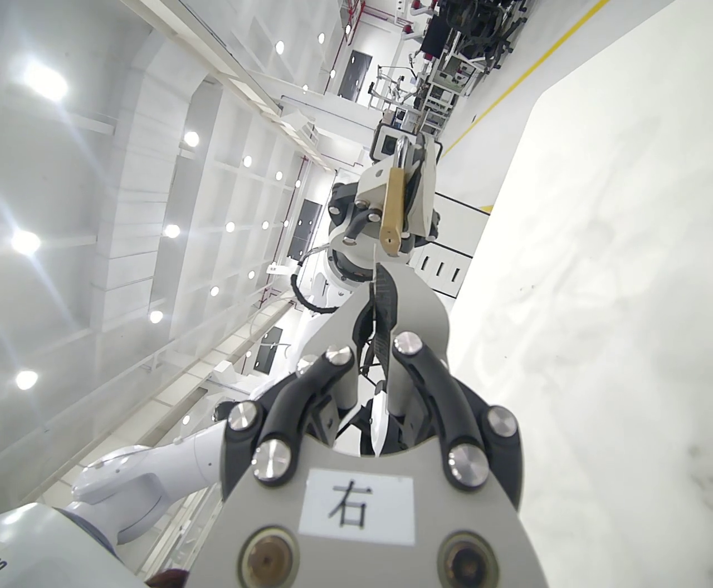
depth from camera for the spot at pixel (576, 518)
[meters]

Approx. 0.184 meters.

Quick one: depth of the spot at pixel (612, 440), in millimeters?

Approx. 183 millimeters.

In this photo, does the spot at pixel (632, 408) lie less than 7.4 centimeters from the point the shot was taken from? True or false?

False.

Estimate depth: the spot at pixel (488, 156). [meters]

Approx. 2.786 meters.

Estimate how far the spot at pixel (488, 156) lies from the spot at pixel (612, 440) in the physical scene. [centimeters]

Approx. 319.9 centimeters.

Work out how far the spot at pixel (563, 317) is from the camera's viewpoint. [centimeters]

Approx. 27.3 centimeters.

